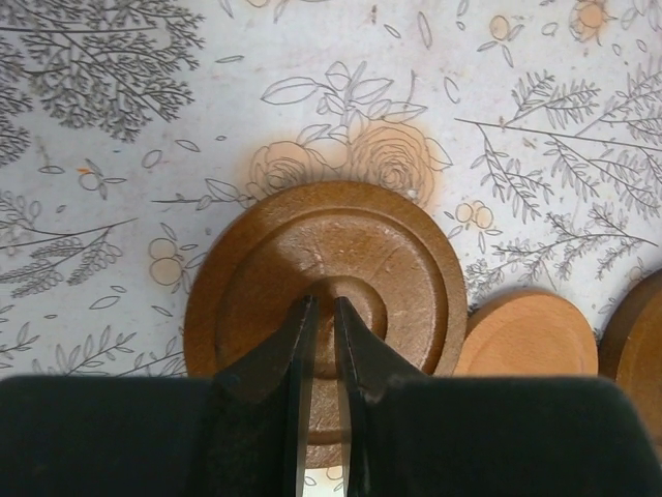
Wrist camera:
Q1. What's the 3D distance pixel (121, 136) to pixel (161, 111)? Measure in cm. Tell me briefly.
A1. Somewhere around 1.5 centimetres.

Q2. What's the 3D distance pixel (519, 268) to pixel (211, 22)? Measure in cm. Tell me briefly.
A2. Somewhere around 15.8 centimetres.

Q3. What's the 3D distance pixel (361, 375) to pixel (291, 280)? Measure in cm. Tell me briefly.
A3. Somewhere around 6.8 centimetres.

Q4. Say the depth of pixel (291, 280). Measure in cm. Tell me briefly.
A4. Depth: 14.2 centimetres.

